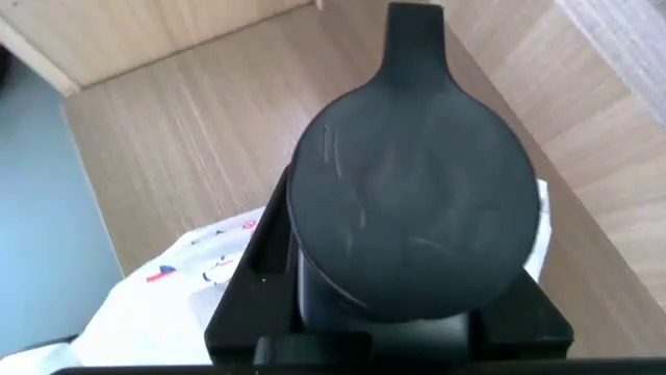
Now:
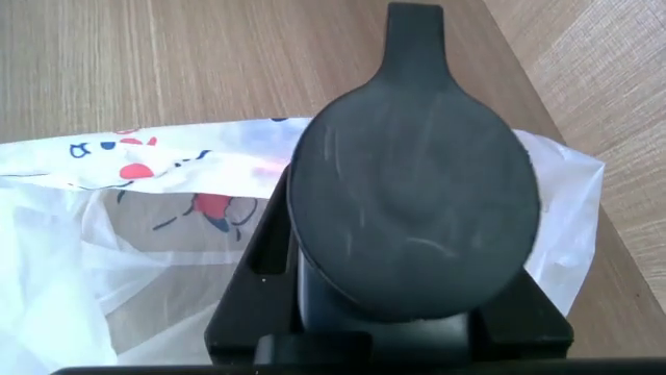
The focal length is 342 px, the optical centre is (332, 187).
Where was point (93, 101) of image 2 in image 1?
[175, 185]
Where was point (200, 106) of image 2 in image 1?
[254, 170]
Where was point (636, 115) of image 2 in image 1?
[573, 111]
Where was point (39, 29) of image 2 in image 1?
[112, 136]
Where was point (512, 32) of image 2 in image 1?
[474, 47]
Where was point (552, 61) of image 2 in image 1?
[508, 71]
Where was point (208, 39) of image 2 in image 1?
[242, 111]
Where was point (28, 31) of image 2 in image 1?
[105, 140]
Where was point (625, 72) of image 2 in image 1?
[561, 82]
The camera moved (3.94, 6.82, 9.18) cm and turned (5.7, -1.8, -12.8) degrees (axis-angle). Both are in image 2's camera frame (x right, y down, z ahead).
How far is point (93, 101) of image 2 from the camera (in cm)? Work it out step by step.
In image 1: (175, 185)
Lens distortion: small
Without the rotation = (175, 185) rotated by (-5.7, 1.8, 12.8) degrees = (188, 185)
Parallax in x = 188 - 93 = 95 px
Pixels from centre = 188 - 332 = -144 px
Depth = (focal length * move right - pixels from centre * move ahead) / parallax = (342 * 3.94 - (-144) * 9.18) / 95 = (1347.48 - (-1321.92)) / 95 = 2669.4 / 95 = 28.1 cm
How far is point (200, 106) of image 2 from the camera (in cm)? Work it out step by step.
In image 1: (254, 170)
Lens distortion: small
Without the rotation = (254, 170) rotated by (-5.7, 1.8, 12.8) degrees = (267, 188)
Parallax in y = 188 - 106 = 82 px
Pixels from centre = 188 - 187 = 1 px
Depth = (focal length * move down - pixels from centre * move ahead) / parallax = (342 * 6.82 - 1 * 9.18) / 82 = (2332.44 - 9.18) / 82 = 2323.26 / 82 = 28.3 cm
